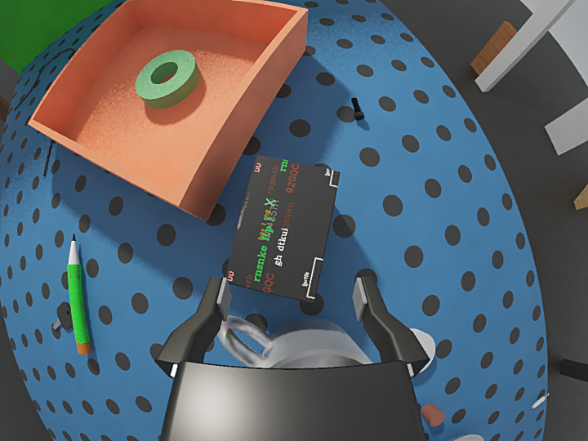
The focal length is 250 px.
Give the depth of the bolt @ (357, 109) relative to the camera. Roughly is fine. 22 centimetres.
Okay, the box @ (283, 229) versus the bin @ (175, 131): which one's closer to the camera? The box.
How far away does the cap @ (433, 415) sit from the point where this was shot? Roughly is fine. 16 centimetres.
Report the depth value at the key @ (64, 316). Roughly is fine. 18 centimetres.
